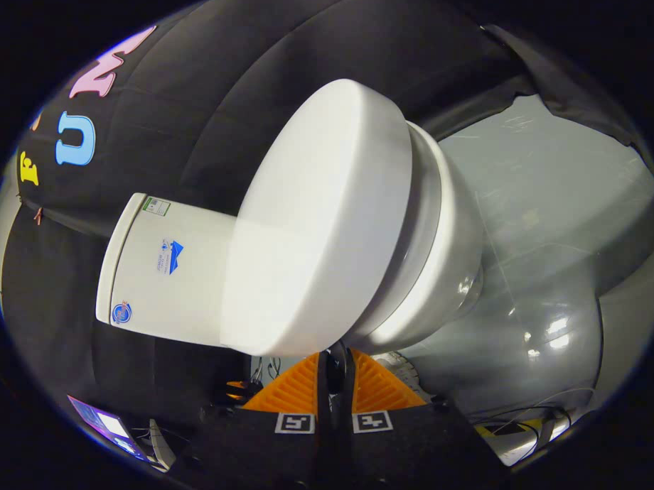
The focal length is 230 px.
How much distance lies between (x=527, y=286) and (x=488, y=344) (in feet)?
0.364

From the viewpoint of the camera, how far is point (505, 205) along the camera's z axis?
0.285 m

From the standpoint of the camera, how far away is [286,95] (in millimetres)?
449

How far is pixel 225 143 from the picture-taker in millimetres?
567

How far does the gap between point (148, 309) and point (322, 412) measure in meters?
0.445

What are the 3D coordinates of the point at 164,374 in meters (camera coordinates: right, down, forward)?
(-0.857, 0.748, 0.796)

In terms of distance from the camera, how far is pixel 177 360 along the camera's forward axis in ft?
2.914

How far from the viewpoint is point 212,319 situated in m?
0.403

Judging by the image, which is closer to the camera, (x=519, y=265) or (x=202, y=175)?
(x=519, y=265)

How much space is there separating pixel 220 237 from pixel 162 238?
0.134 m

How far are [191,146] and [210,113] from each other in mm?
149

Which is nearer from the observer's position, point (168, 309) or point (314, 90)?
point (168, 309)

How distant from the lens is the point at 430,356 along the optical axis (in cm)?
32.0

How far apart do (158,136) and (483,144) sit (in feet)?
2.792

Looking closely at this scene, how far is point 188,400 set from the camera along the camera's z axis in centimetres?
80.1

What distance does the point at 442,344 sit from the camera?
0.311 meters

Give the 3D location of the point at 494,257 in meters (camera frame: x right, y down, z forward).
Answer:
(0.252, 0.018, 0.286)

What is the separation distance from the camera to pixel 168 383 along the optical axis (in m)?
0.783

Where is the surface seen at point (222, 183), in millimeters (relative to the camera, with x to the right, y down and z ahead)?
(-359, -245, 719)

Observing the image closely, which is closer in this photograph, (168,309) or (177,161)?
(168,309)

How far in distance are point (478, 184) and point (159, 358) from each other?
146.5 centimetres

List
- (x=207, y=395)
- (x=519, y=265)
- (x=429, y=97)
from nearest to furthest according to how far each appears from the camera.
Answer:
1. (x=519, y=265)
2. (x=429, y=97)
3. (x=207, y=395)

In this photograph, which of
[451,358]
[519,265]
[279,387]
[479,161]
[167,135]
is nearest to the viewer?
[279,387]
